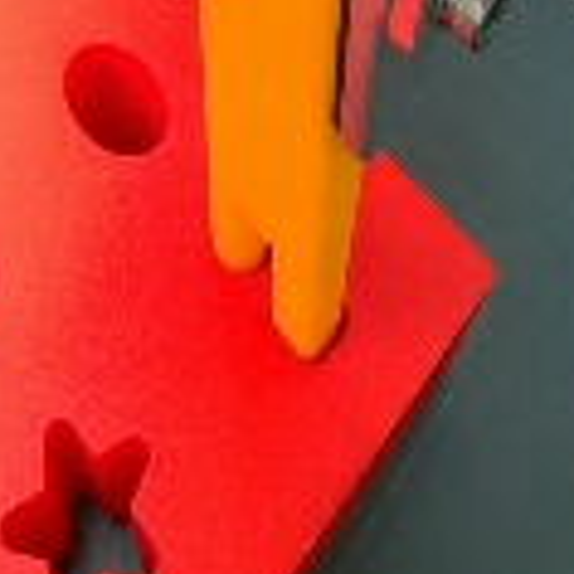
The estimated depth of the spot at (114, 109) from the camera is 25.3 centimeters.
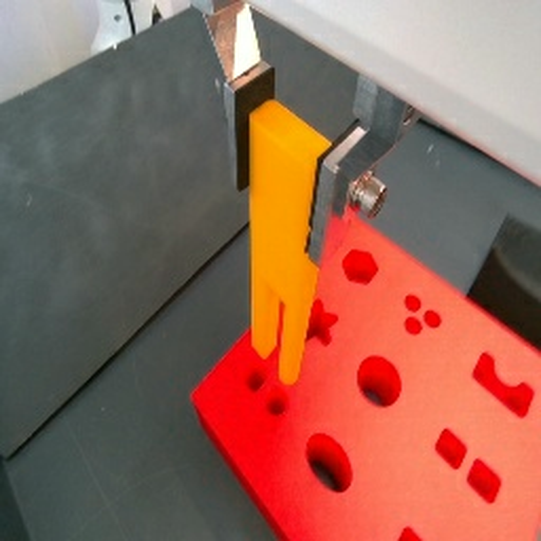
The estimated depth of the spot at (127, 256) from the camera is 35.4 centimeters.
